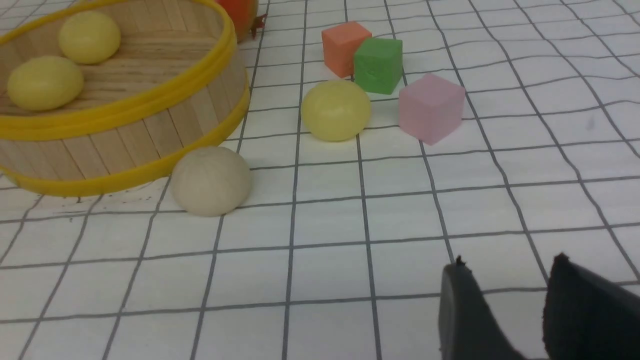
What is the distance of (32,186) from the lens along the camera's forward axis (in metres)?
0.343

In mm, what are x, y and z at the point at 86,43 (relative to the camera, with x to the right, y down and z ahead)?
(-228, -136, 428)

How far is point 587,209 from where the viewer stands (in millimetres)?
290

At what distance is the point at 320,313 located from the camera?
0.253 meters

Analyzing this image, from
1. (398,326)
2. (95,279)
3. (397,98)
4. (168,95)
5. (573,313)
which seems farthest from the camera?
(397,98)

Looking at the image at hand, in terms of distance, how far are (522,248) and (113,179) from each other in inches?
11.21

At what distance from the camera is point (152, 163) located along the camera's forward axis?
34.2 centimetres

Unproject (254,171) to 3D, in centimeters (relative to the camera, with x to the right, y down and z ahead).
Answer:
(-5.8, -1.3, 34.6)

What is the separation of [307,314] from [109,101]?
271mm

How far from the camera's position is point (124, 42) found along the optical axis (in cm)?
46.9

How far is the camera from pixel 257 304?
0.857 ft

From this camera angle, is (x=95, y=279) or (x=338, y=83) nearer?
(x=95, y=279)

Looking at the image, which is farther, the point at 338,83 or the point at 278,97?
the point at 278,97

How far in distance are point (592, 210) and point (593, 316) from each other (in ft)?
0.759

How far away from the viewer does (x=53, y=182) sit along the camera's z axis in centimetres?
33.3

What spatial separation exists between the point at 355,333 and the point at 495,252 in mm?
98

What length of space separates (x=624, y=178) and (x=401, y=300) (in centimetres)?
17.9

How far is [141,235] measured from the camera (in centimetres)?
30.7

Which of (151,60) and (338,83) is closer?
(338,83)

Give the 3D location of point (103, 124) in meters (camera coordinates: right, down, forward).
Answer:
(-0.153, -0.043, 0.308)

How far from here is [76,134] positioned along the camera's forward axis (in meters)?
0.308

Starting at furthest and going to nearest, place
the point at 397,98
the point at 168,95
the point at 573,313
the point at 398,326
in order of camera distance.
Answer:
the point at 397,98, the point at 168,95, the point at 398,326, the point at 573,313

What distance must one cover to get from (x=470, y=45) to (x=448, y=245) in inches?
10.13
